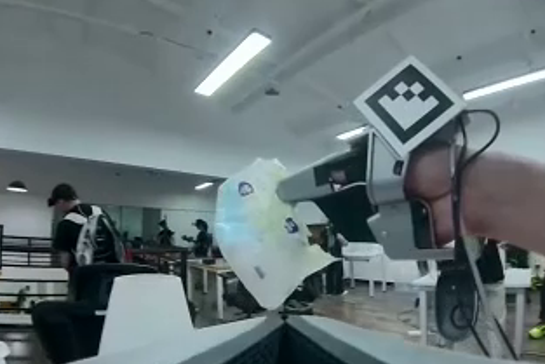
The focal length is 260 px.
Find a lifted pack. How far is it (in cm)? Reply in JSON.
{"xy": [262, 237], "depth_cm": 25.0}
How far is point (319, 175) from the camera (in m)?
0.244
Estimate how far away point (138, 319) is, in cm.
45.7
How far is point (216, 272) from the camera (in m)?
3.397
